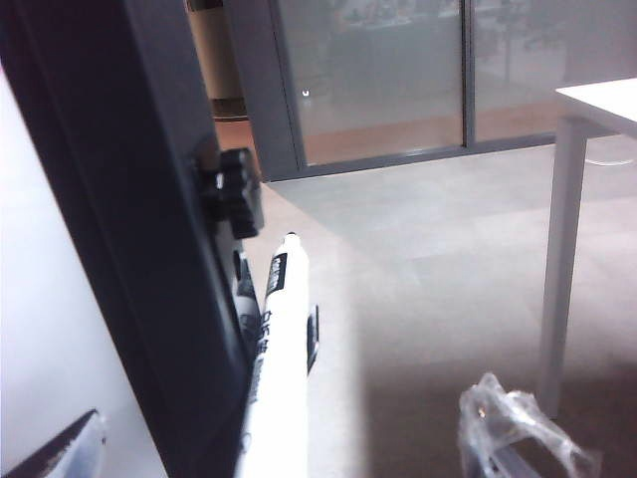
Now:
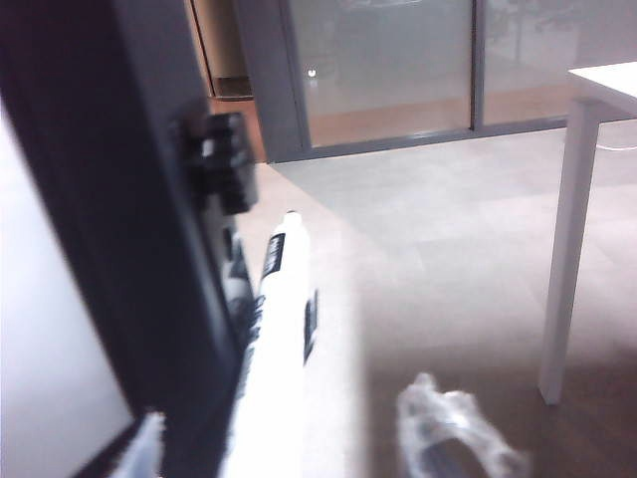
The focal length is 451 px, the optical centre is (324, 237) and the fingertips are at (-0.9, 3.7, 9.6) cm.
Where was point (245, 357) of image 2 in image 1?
[255, 366]
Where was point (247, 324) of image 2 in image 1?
[255, 337]
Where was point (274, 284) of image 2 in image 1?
[278, 301]
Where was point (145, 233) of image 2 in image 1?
[166, 256]
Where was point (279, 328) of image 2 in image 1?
[284, 341]
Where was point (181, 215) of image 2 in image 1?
[199, 239]
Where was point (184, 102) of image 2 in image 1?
[199, 140]
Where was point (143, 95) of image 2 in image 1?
[167, 136]
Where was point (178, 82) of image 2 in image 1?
[193, 121]
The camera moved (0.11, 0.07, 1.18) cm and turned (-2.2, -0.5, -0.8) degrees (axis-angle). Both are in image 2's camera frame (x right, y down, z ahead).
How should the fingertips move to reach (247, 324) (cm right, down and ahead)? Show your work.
Match in image 1: (255, 337)
Lens distortion: small
Without the rotation = (255, 337) rotated by (2.2, 0.5, 0.8) degrees = (258, 318)
Parallax in x = 258 − 247 = 11 px
Pixels from centre = 258 − 324 = -66 px
Depth = (focal length × move right − pixels from centre × move ahead) / parallax = (451 × 0.11 − (-66) × 1.18) / 11 = (49.61 − (-77.88)) / 11 = 127.49 / 11 = 11.6 cm
Right of the camera = (x − centre x) × depth / focal length = (247 − 324) × 11.6 / 451 = -2.0 cm
Down from the camera = (y − centre y) × depth / focal length = (324 − 237) × 11.6 / 451 = 2.2 cm
Offset = (right, down, depth) − fingertips = (-2.0, 2.2, 11.6) − (-0.9, 3.7, 9.6) = (-1.1, -1.5, 2.0) cm
If I closed now, would that point be between the fingertips? no
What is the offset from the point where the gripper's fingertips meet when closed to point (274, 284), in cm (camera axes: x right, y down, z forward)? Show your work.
Match in image 1: (278, 301)
Lens distortion: small
Without the rotation = (278, 301) rotated by (2.2, 0.5, 0.8) degrees = (281, 283)
Parallax in x = 281 − 274 = 7 px, too small to triangulate
Estimated depth ≈ 14.2 cm
Right of the camera = (x − centre x) × depth / focal length = (274 − 324) × 14.2 / 451 = -1.6 cm
Down from the camera = (y − centre y) × depth / focal length = (284 − 237) × 14.2 / 451 = 1.5 cm
Offset = (right, down, depth) − fingertips = (-1.6, 1.5, 14.2) − (-0.9, 3.7, 9.6) = (-0.7, -2.2, 4.6) cm
If I closed now, would that point be between the fingertips? no
